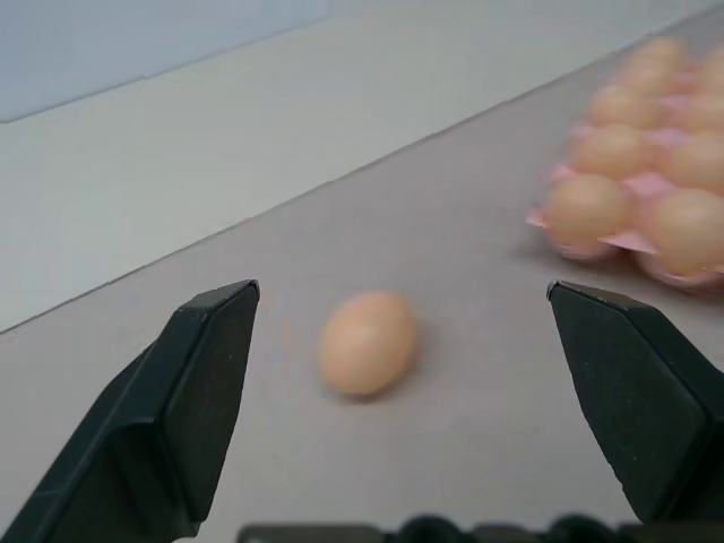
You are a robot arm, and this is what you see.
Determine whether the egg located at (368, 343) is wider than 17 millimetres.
yes
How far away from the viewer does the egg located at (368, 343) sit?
17.9 centimetres or so.
